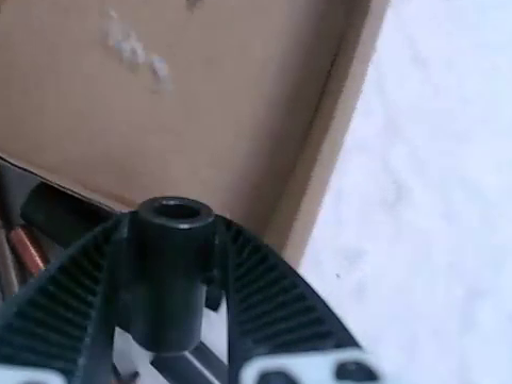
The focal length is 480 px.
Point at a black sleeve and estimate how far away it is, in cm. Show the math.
Position in the image: (174, 276)
Edges: (159, 354), (180, 196)
Apparent size = √((180 − 159)² + (354 − 196)²) = 159 px
Actual size ≈ 4.2 cm
Distance from the camera = focal length × actual size ÷ apparent size = 480 × 4.2 ÷ 159 = 12.7 cm
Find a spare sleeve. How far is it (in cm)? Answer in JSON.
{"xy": [62, 211], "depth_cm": 19.0}
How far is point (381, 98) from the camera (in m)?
0.201
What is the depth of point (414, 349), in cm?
18.3
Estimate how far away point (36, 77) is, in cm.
20.9
